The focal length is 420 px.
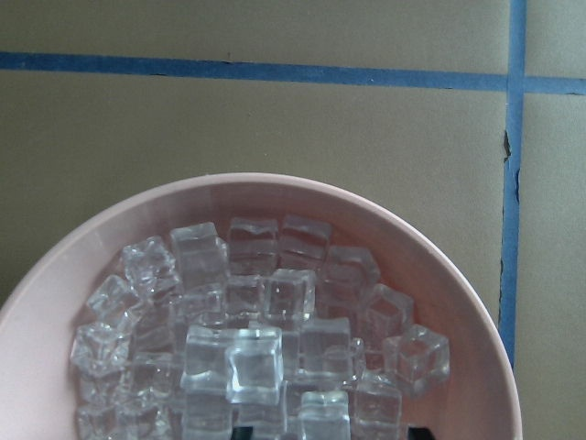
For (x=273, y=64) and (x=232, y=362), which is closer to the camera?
(x=232, y=362)

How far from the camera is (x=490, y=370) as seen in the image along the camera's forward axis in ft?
0.537

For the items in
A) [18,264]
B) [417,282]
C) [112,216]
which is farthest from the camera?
[18,264]

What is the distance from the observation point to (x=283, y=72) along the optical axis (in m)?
0.249

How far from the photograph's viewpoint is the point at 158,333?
0.198m

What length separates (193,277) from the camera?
196mm

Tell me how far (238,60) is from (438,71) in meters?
0.119

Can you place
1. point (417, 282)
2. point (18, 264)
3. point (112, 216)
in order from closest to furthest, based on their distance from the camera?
1. point (112, 216)
2. point (417, 282)
3. point (18, 264)

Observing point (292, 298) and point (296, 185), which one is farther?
point (292, 298)

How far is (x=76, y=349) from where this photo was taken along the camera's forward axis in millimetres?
195

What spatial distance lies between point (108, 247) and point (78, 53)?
0.449 ft

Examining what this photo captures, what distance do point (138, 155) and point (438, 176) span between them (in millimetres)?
177

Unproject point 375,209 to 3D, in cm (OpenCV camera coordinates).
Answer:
(2.9, -0.3, 15.2)

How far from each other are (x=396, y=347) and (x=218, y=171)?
0.450 ft

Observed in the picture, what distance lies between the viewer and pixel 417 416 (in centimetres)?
20.4

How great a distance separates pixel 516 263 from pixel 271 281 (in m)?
0.157

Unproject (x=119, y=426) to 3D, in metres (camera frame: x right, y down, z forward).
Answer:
(-0.082, 0.098, 0.198)

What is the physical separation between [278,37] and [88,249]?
163 mm

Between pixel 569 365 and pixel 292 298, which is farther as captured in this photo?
pixel 569 365

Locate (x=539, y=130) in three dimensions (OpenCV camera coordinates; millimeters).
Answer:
(149, -53, 257)

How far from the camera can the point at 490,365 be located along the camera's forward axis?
0.163 m

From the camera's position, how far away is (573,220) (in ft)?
0.849

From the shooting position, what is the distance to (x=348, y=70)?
25.1cm
